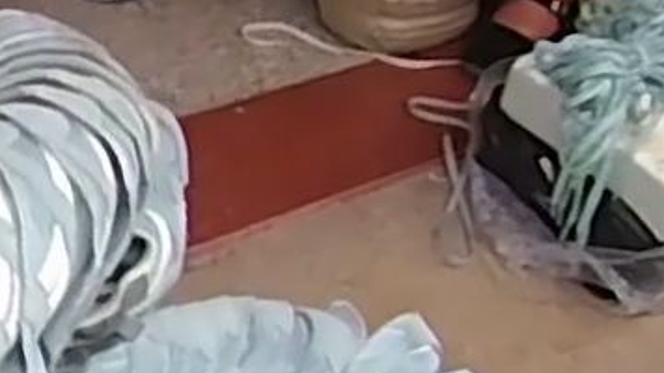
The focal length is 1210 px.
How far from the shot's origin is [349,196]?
4.357 ft

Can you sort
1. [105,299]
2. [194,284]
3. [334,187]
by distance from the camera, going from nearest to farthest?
[105,299] < [194,284] < [334,187]

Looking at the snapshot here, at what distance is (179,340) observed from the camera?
0.95 meters

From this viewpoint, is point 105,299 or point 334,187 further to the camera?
point 334,187

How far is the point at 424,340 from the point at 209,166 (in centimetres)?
41.7

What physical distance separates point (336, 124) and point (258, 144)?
110mm

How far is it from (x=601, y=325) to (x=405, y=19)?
0.48 metres

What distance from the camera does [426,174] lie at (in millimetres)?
1356

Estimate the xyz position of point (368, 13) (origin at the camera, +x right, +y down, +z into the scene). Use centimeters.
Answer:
(4.5, -21.5, 151.9)

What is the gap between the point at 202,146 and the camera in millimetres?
1356

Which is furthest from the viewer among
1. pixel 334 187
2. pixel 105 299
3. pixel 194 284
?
pixel 334 187

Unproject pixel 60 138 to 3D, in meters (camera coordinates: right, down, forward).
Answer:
(-0.188, -0.033, 0.833)

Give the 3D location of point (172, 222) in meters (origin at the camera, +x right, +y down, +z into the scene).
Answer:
(-0.131, 0.030, 0.988)

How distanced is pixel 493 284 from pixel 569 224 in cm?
10.2

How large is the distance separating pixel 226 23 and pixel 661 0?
0.56m

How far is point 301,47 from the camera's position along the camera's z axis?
155.3 cm

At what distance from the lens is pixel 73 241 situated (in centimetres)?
81.4

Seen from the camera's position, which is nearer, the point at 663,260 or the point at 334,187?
the point at 663,260

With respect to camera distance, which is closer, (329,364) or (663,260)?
(329,364)

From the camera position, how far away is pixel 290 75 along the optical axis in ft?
4.86

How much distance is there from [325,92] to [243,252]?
0.31 m

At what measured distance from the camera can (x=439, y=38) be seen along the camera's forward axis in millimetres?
1525

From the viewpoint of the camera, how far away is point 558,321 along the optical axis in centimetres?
125.0
